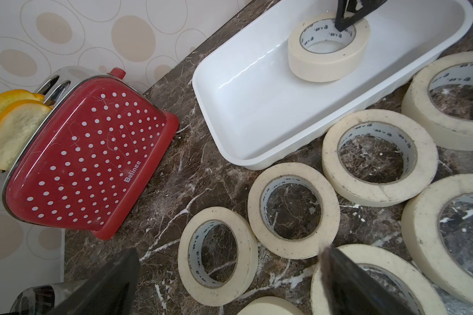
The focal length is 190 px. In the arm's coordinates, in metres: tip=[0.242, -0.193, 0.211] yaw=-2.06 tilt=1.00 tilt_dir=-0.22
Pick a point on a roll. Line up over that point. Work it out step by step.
Roll: pixel (211, 293)
Going straight down, the gripper lands at: (281, 255)
Gap right in the picture ≈ -0.094 m
Gap up in the picture ≈ -0.041 m
Picture right, in the arm's axes = (cos(yaw), sin(yaw)) = (cos(-2.06), sin(-2.06)) = (-0.470, -0.883)
Picture up, in the arm's axes = (-sin(yaw), cos(yaw)) = (0.883, -0.470)
Move = gap right × picture right + gap up × picture up = -0.094 × (-0.470, -0.883) + (-0.041) × (0.883, -0.470) = (0.008, 0.102) m
New position = tip + move = (0.242, -0.193) + (0.008, 0.102) = (0.250, -0.091) m
Distance to move = √(0.008² + 0.102²) = 0.102 m
Lined up before the move (within 0.02 m)? 0.102 ≥ 0.02, so no
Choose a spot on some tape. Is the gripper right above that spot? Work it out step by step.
Tape: pixel (386, 124)
Going straight down, the gripper lands at: (281, 255)
Gap right in the picture ≈ 0.150 m
Gap up in the picture ≈ 0.140 m
Picture right, in the arm's axes = (cos(yaw), sin(yaw)) = (cos(-2.06), sin(-2.06)) = (-0.470, -0.883)
Picture up, in the arm's axes = (-sin(yaw), cos(yaw)) = (0.883, -0.470)
Move = gap right × picture right + gap up × picture up = 0.150 × (-0.470, -0.883) + 0.140 × (0.883, -0.470) = (0.053, -0.198) m
New position = tip + move = (0.242, -0.193) + (0.053, -0.198) = (0.295, -0.391) m
Distance to move = √(0.053² + (-0.198)²) = 0.205 m
Lined up (within 0.02 m)? 0.205 ≥ 0.02, so no
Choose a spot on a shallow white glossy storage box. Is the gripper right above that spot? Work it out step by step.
Shallow white glossy storage box: pixel (266, 111)
Going straight down, the gripper lands at: (281, 255)
Gap right in the picture ≈ -0.004 m
Gap up in the picture ≈ 0.226 m
Picture right, in the arm's axes = (cos(yaw), sin(yaw)) = (cos(-2.06), sin(-2.06)) = (-0.470, -0.883)
Picture up, in the arm's axes = (-sin(yaw), cos(yaw)) = (0.883, -0.470)
Move = gap right × picture right + gap up × picture up = -0.004 × (-0.470, -0.883) + 0.226 × (0.883, -0.470) = (0.201, -0.103) m
New position = tip + move = (0.242, -0.193) + (0.201, -0.103) = (0.443, -0.296) m
Distance to move = √(0.201² + (-0.103)²) = 0.226 m
Lined up (within 0.02 m)? 0.226 ≥ 0.02, so no
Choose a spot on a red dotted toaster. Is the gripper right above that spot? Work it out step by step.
Red dotted toaster: pixel (76, 179)
Going straight down, the gripper lands at: (281, 255)
Gap right in the picture ≈ -0.290 m
Gap up in the picture ≈ 0.100 m
Picture right, in the arm's axes = (cos(yaw), sin(yaw)) = (cos(-2.06), sin(-2.06)) = (-0.470, -0.883)
Picture up, in the arm's axes = (-sin(yaw), cos(yaw)) = (0.883, -0.470)
Move = gap right × picture right + gap up × picture up = -0.290 × (-0.470, -0.883) + 0.100 × (0.883, -0.470) = (0.225, 0.209) m
New position = tip + move = (0.242, -0.193) + (0.225, 0.209) = (0.467, 0.016) m
Distance to move = √(0.225² + 0.209²) = 0.307 m
Lined up (within 0.02 m)? 0.307 ≥ 0.02, so no
